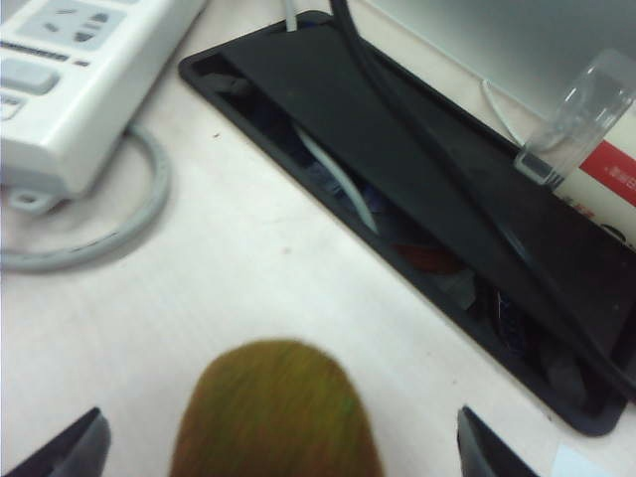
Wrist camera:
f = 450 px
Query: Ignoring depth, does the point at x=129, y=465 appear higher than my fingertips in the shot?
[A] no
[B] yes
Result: [A] no
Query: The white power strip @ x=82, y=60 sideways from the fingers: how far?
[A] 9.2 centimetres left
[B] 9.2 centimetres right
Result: [A] 9.2 centimetres left
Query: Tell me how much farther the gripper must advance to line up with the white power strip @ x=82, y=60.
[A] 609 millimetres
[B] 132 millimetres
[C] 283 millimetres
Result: [B] 132 millimetres
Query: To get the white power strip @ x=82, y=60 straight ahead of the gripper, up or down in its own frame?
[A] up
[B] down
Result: [A] up
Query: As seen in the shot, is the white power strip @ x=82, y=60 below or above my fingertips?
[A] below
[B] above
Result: [B] above
